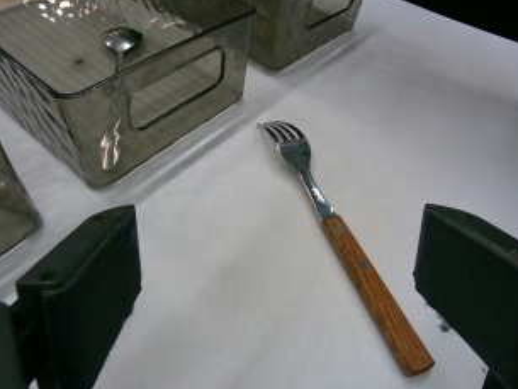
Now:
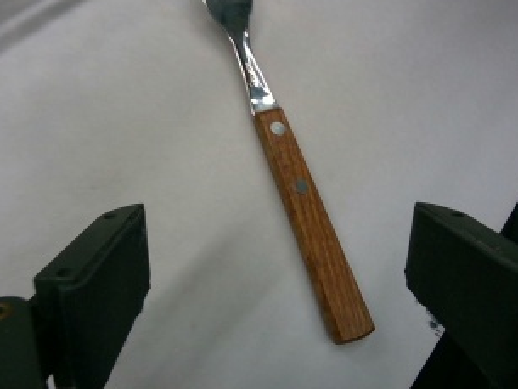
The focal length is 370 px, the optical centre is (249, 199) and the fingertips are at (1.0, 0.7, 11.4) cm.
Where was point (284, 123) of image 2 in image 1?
[343, 224]
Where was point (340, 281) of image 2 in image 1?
[402, 328]
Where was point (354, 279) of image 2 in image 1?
[411, 327]
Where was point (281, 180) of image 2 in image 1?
[347, 262]
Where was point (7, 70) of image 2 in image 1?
[159, 201]
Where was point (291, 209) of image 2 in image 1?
[358, 281]
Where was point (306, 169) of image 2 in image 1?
[364, 253]
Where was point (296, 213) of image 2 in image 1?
[362, 283]
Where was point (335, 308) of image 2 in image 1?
[402, 347]
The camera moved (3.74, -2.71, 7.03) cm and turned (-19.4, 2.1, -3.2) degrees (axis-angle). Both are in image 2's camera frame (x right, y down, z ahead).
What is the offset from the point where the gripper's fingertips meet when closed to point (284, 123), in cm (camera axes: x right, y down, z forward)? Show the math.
Match in image 1: (343, 224)
Lens distortion: small
Corrected for the turn = (343, 224) rotated by (19.4, -2.1, 3.2) degrees = (333, 102)
Disparity in x = 333 - 284 = 49 px
Pixels from centre = 333 - 249 = 84 px
Depth = (focal length * move right - pixels from centre * move ahead) / disparity = (370 * 3.74 - 84 * 7.03) / 49 = (1383.8 - 590.52) / 49 = 793.28 / 49 = 16.2 cm
Right of the camera = (x - centre x) * depth / focal length = (284 - 249) * 16.2 / 370 = 1.5 cm
Down from the camera = (y - centre y) * depth / focal length = (123 - 199) * 16.2 / 370 = -3.3 cm
From the fingertips = (right, down, depth) - fingertips = (1.5, -3.3, 16.2) - (1.0, 0.7, 11.4) = (0.5, -4.0, 4.8) cm
If I closed now, would that point be between the fingertips? no
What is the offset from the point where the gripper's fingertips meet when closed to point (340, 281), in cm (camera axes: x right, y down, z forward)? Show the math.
Match in image 1: (402, 328)
Lens distortion: small
Corrected for the turn = (402, 328) rotated by (19.4, -2.1, 3.2) degrees = (374, 204)
Disparity in y = 204 - 281 = -77 px
Pixels from centre = 204 - 199 = 5 px
Depth = (focal length * move down - pixels from centre * move ahead) / disparity = (370 * (-2.71) - 5 * 7.03) / (-77) = (-1002.7 - 35.15) / (-77) = -1037.85 / (-77) = 13.5 cm
Right of the camera = (x - centre x) * depth / focal length = (340 - 249) * 13.5 / 370 = 3.3 cm
Down from the camera = (y - centre y) * depth / focal length = (281 - 199) * 13.5 / 370 = 3.0 cm
From the fingertips = (right, down, depth) - fingertips = (3.3, 3.0, 13.5) - (1.0, 0.7, 11.4) = (2.3, 2.3, 2.1) cm
If I closed now, would that point be between the fingertips? no
